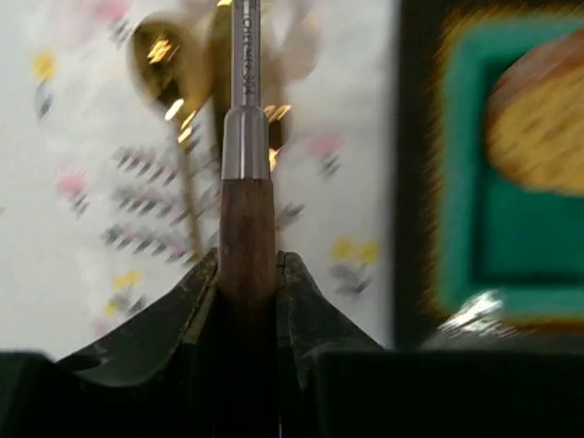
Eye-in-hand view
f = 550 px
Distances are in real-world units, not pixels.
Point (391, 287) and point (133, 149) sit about 6 inches from each other.
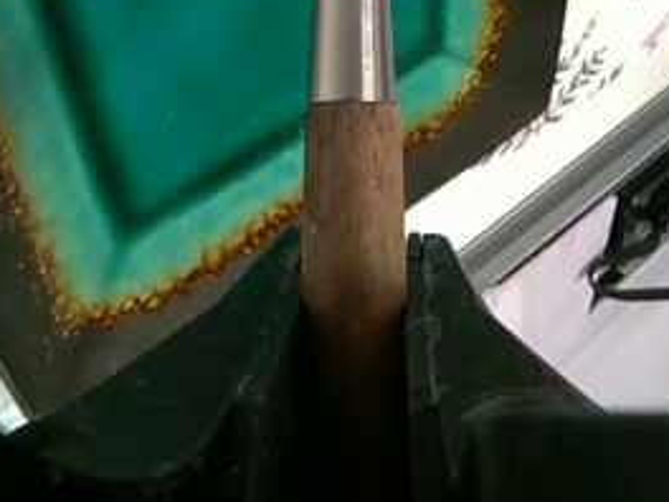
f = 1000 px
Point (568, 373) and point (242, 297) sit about 23 inches from each other.
